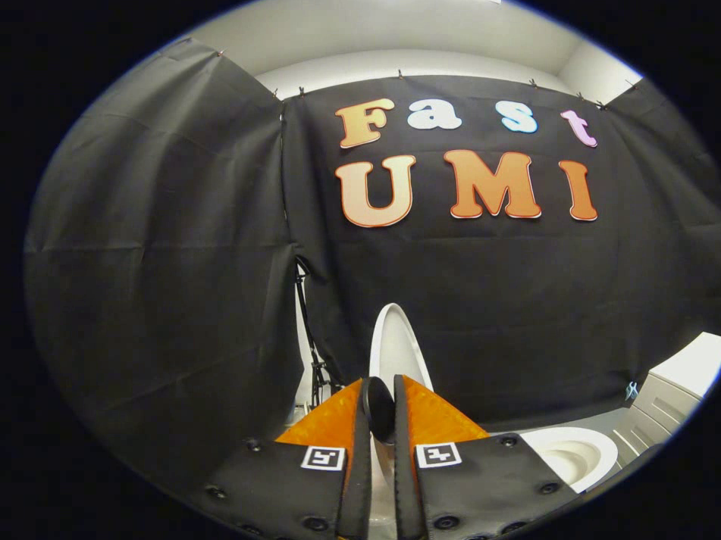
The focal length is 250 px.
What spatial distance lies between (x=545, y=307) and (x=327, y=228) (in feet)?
3.39

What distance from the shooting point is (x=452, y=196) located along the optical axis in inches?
35.34

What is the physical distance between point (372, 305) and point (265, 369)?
0.56 meters

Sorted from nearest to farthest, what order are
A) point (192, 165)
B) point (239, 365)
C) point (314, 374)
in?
point (192, 165) → point (239, 365) → point (314, 374)

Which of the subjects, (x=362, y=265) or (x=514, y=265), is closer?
(x=514, y=265)

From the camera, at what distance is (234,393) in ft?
2.23

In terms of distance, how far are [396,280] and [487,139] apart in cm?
83.1

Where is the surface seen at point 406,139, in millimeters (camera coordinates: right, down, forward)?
(189, -666, 947)

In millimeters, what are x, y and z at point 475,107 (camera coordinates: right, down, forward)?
(518, -904, 842)

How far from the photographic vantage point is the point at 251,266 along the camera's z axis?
35.45 inches

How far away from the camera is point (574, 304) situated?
2.427 ft

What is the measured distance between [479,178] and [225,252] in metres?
1.01

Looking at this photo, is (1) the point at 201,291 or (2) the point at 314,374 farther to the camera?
(2) the point at 314,374

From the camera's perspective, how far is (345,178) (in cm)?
104.7

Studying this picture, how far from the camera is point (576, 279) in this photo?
0.74 meters

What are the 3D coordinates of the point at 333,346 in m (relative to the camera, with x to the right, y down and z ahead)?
(-0.141, 0.446, 1.211)

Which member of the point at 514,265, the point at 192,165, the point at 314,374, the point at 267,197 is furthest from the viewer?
the point at 314,374

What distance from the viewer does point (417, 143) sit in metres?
0.93

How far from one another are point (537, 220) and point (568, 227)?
0.522 feet

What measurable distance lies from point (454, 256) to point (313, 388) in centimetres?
97.4

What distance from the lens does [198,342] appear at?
23.95 inches

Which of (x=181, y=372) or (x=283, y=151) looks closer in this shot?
(x=181, y=372)

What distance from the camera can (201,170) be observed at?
658 mm
